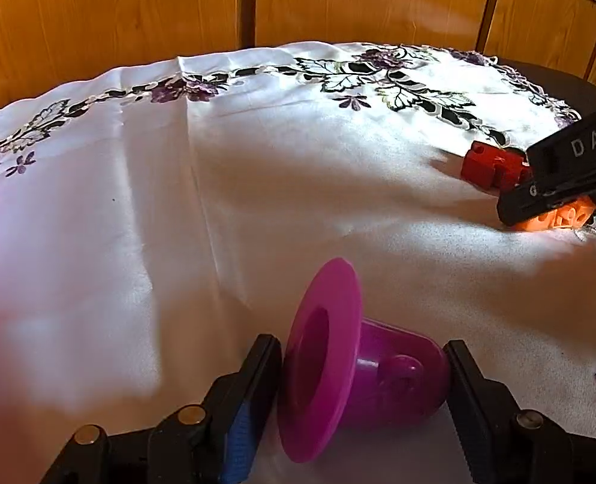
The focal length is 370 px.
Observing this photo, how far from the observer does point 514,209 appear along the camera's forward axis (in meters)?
0.160

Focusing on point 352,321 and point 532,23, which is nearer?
point 352,321

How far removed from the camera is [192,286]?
0.456 ft

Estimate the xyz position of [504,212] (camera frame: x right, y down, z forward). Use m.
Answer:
(0.105, -0.016, 0.167)

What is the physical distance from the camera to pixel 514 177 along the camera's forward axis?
0.185m

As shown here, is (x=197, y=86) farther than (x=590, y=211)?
Yes

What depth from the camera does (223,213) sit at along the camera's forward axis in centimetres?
17.0

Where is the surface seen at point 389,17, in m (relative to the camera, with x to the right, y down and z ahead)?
(0.114, -0.313, 0.430)

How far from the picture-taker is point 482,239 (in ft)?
0.537

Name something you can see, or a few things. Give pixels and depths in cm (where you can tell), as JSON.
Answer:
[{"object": "white embroidered tablecloth", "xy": [219, 214], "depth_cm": 17.0}, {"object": "magenta cup-shaped toy", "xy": [357, 370]}]

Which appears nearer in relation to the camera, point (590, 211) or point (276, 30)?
point (590, 211)

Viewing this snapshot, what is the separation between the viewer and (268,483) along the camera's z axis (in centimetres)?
8.8

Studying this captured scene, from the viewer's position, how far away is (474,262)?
6.01 inches

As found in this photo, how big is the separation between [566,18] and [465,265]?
27.27 inches

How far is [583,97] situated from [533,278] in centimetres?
43.0

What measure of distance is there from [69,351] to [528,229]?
0.220 meters

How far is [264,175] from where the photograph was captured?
195 millimetres

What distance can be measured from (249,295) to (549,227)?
16.2cm
